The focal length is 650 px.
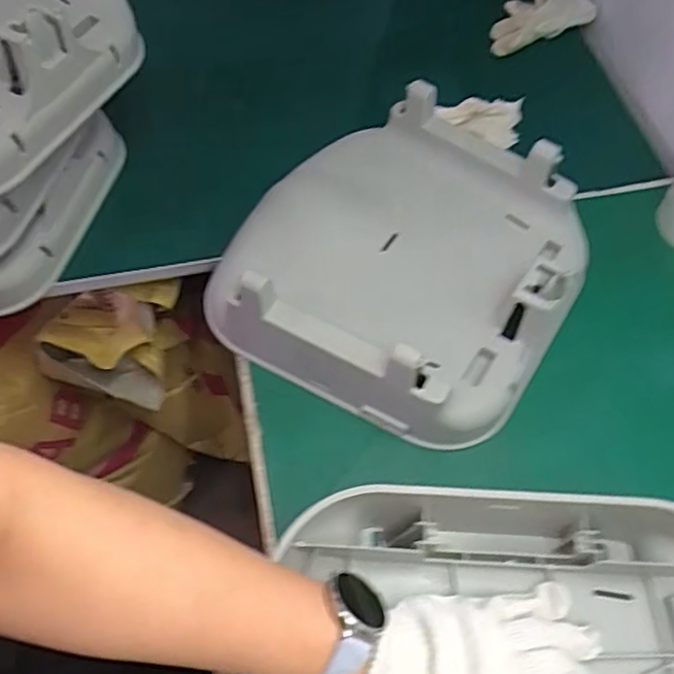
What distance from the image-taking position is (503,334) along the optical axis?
0.57 meters

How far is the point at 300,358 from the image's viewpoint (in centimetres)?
56.5

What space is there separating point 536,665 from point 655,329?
0.37m

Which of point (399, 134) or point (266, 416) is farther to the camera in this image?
point (399, 134)

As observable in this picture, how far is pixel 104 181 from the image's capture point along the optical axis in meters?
0.76

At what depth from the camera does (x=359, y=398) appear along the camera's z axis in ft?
1.85

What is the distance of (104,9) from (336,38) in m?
0.54

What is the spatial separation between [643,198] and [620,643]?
469 millimetres

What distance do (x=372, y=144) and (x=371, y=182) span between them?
0.04 meters

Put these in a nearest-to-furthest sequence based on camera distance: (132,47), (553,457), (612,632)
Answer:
(612,632)
(553,457)
(132,47)

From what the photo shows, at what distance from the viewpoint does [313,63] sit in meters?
1.09

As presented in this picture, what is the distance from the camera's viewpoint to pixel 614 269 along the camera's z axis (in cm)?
65.5

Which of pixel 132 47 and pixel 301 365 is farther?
pixel 132 47

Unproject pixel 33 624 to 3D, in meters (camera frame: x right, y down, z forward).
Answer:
(-0.132, 0.125, 0.282)

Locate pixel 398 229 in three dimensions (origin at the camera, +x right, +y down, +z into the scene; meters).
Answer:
(0.061, -0.106, 0.640)

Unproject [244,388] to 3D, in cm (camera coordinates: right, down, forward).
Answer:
(-8.5, 4.7, 59.7)

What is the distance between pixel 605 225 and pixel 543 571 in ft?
1.27

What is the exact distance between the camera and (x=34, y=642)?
290 millimetres

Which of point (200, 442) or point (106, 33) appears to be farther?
point (200, 442)

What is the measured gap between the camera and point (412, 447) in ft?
1.86

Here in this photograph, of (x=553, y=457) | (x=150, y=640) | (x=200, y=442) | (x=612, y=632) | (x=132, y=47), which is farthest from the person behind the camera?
(x=200, y=442)

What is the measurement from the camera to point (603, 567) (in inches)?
17.74

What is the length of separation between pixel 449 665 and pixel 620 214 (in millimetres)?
509
